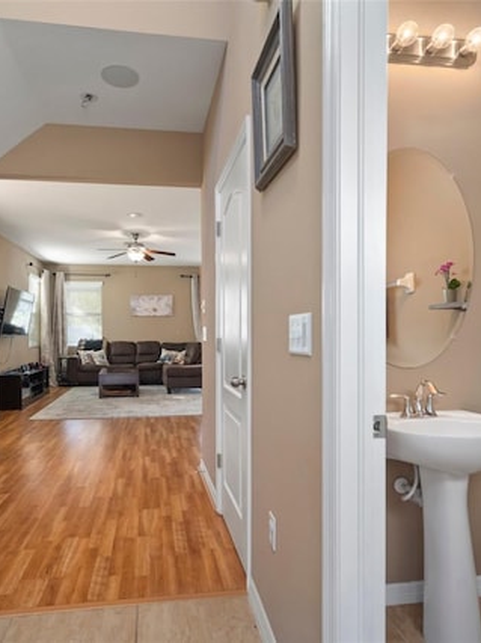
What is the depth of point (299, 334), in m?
1.10
